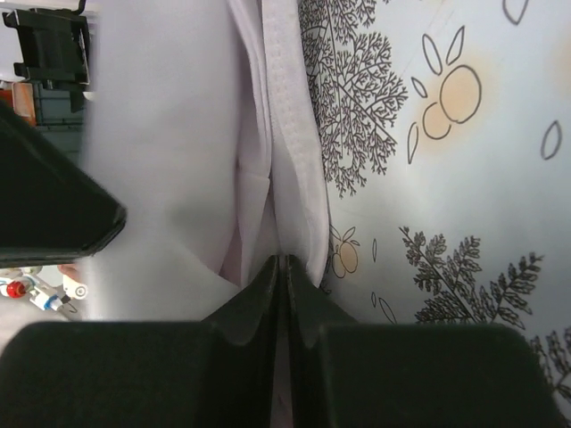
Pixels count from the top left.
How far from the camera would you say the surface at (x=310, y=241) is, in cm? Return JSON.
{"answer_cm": 12.5}
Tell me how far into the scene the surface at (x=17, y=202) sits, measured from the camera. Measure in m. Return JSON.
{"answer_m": 0.062}
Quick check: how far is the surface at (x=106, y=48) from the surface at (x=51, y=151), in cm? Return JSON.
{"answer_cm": 6.6}
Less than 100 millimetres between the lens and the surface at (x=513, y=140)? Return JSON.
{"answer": true}
